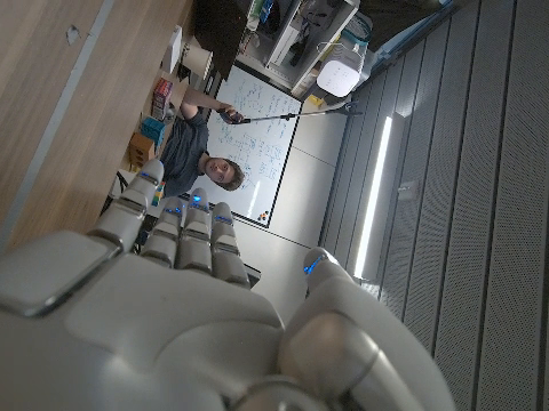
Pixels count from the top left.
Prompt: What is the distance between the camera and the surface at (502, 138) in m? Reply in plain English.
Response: 1.44 meters or so.

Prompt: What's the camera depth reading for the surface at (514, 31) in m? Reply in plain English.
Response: It's about 1.60 meters away.

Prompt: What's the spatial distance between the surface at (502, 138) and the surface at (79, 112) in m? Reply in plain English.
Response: Straight line: 1.82 meters.

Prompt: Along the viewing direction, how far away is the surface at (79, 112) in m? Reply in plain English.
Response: Maybe 0.27 meters.

